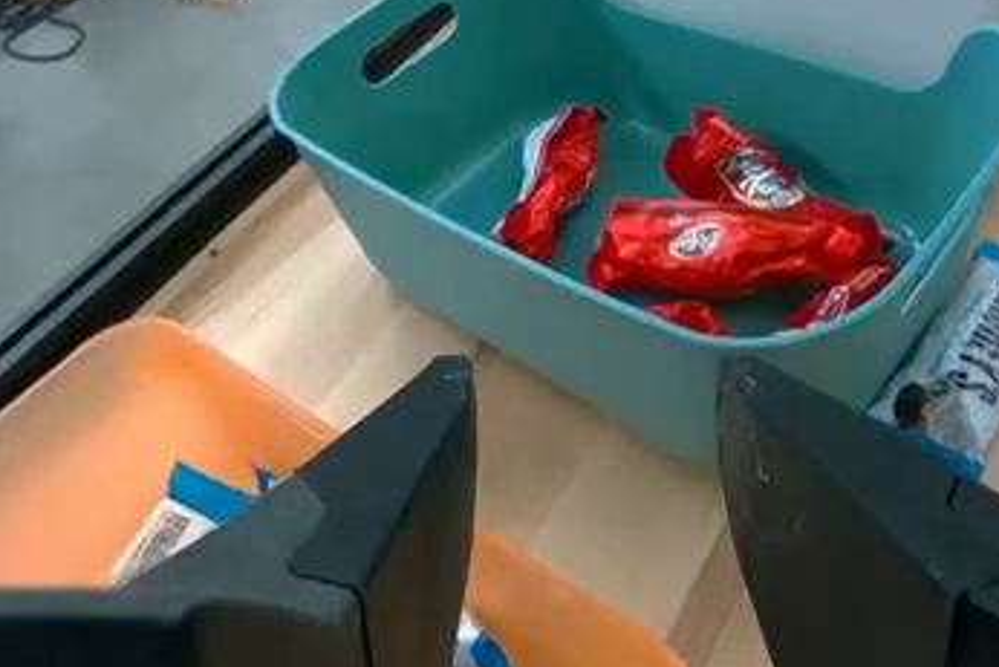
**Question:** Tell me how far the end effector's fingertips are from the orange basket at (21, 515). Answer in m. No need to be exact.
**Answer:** Roughly 0.20 m.

